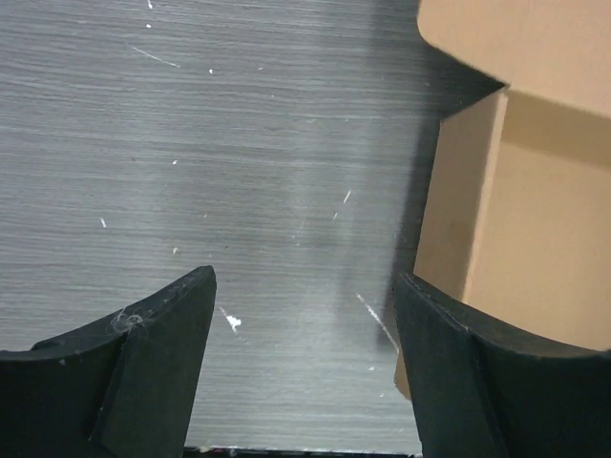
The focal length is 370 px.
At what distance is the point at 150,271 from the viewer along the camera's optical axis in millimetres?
280

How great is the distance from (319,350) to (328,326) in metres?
0.020

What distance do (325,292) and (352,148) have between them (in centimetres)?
11.2

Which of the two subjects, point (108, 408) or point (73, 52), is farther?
point (73, 52)

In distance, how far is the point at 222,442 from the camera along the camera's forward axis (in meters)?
0.287

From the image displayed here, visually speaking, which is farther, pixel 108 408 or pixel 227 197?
pixel 227 197

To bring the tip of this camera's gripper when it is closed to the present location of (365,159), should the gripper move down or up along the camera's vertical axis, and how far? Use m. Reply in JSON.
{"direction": "up", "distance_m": 0.071}

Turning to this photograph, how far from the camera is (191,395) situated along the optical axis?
121 millimetres

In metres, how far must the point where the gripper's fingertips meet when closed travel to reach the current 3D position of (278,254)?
0.136

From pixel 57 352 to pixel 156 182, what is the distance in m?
0.230

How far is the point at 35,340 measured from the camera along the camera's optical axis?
0.278m

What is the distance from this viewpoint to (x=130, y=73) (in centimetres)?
27.4

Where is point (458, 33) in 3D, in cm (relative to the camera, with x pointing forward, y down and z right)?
(20.0, -10.6, 8.2)

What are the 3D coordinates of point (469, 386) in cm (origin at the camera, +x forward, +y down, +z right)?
(8.0, 3.4, 3.5)

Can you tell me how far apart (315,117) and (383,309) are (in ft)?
0.510

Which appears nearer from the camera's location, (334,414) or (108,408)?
(108,408)

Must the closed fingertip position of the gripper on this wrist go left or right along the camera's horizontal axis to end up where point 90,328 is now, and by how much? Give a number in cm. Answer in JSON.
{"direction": "left", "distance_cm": 4.9}

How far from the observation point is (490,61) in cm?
20.0

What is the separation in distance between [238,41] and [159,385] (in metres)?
0.257

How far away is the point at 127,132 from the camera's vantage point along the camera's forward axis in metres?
0.275

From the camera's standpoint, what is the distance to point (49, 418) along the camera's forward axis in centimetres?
5.9

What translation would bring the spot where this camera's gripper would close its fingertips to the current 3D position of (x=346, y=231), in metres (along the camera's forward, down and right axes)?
(0.137, -0.016, 0.033)

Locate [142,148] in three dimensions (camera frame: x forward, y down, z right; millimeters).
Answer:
(276, -61, -121)

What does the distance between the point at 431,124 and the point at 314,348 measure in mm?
195

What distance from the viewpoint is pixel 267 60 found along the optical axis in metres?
0.279
